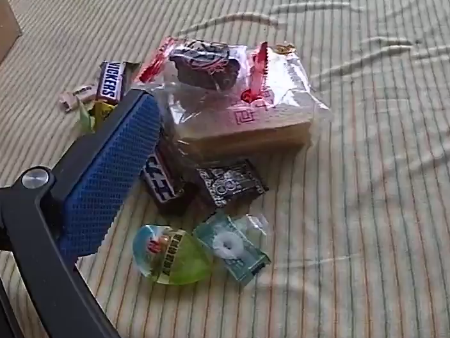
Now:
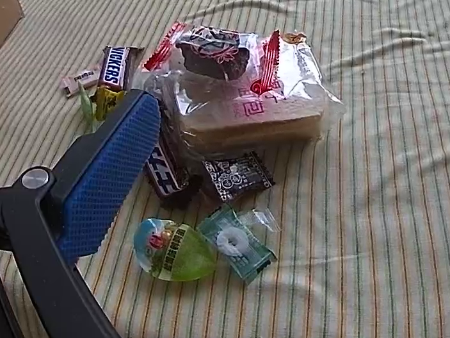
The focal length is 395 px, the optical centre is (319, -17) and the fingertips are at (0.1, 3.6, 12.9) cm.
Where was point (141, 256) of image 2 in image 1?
[140, 261]
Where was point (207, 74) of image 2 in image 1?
[200, 85]
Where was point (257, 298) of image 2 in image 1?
[252, 300]
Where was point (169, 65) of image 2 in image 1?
[163, 77]
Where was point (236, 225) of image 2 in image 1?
[231, 229]
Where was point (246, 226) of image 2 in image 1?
[240, 230]
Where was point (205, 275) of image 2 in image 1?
[203, 278]
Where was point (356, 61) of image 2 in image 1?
[345, 70]
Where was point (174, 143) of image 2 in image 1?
[169, 153]
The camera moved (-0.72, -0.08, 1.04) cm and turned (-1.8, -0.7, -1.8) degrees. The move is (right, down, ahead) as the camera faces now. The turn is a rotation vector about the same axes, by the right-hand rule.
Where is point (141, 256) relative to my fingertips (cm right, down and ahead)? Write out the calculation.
Match in image 1: (140, 261)
Lens distortion: too large to triangulate
Depth by eye ≈ 17.5 cm
Right of the camera ≈ -10.6 cm
Down from the camera ≈ 16.2 cm
From the fingertips = (right, down, depth) - fingertips = (-10.6, 16.2, 17.5) - (0.1, 3.6, 12.9) = (-10.7, 12.6, 4.6) cm
Between the fingers? no
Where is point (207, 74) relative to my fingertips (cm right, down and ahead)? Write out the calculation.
Match in image 1: (200, 85)
Lens distortion: small
With the camera's turn undone = (200, 85) rotated by (1.8, 0.7, 1.8) degrees = (203, 68)
Parallax in y = 68 - 74 = -6 px, too small to triangulate
Depth by eye ≈ 24.4 cm
Right of the camera ≈ -7.3 cm
Down from the camera ≈ 5.9 cm
From the fingertips = (right, down, depth) - fingertips = (-7.3, 5.9, 24.4) - (0.1, 3.6, 12.9) = (-7.4, 2.3, 11.5) cm
Between the fingers? no
